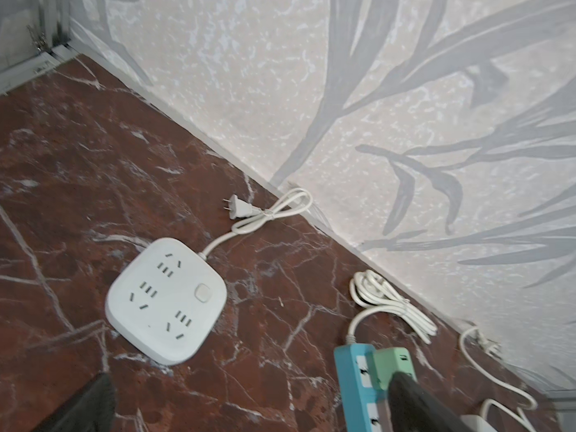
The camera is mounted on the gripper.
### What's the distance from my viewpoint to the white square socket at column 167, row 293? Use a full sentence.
The white square socket at column 167, row 293 appears at a camera distance of 270 mm.

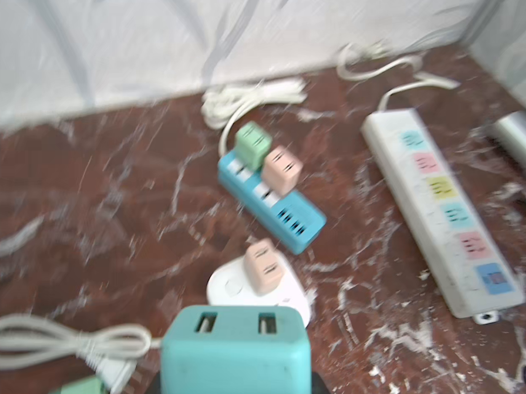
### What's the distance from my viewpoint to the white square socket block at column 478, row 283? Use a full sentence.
The white square socket block at column 478, row 283 appears at a camera distance of 338 mm.

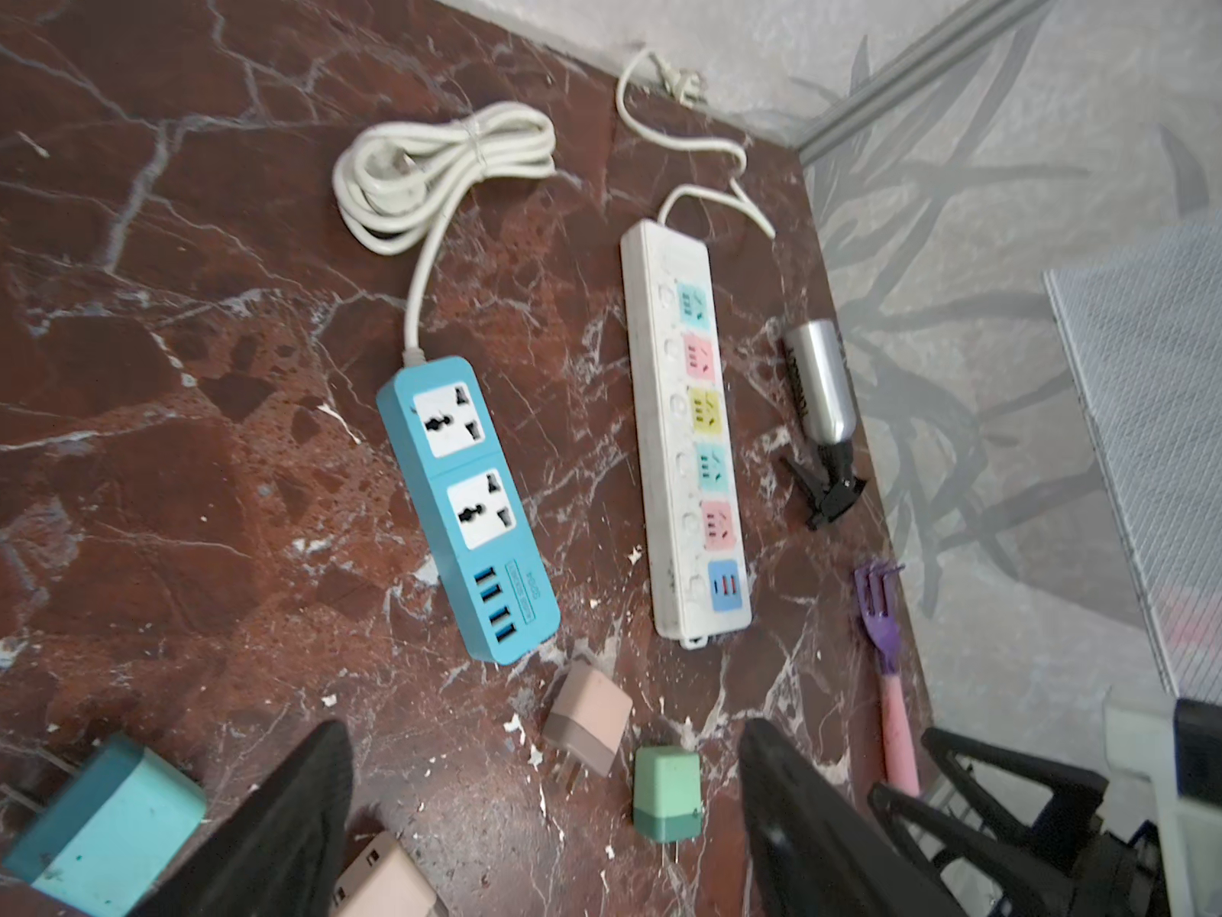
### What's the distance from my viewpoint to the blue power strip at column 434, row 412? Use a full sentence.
The blue power strip at column 434, row 412 appears at a camera distance of 280 mm.

